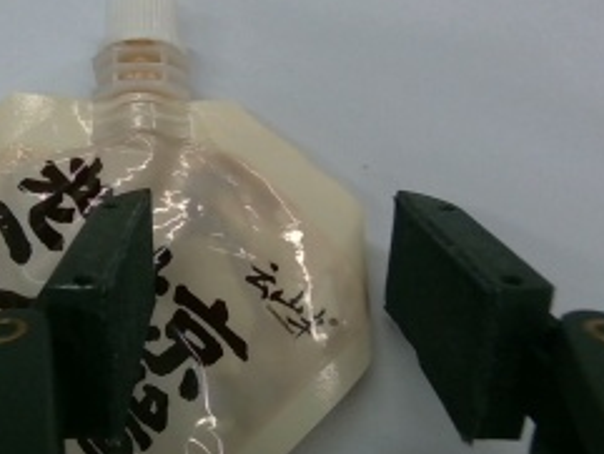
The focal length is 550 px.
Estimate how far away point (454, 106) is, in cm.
13.2
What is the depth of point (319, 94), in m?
0.13
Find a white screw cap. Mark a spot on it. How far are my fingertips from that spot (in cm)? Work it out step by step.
Where the fingertips would meet: pixel (270, 229), depth ≈ 11.2 cm
White screw cap: pixel (141, 8), depth ≈ 14.3 cm
Forward = object depth − fingertip depth = 14.3 − 11.2 = 3.1 cm
Right of the fingertips ≈ -3.1 cm
Down from the fingertips ≈ -5.6 cm
Distance = √(forward² + right² + down²) = √(3.1² + (-3.1)² + (-5.6)²) = 7.1 cm
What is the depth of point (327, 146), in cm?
12.7
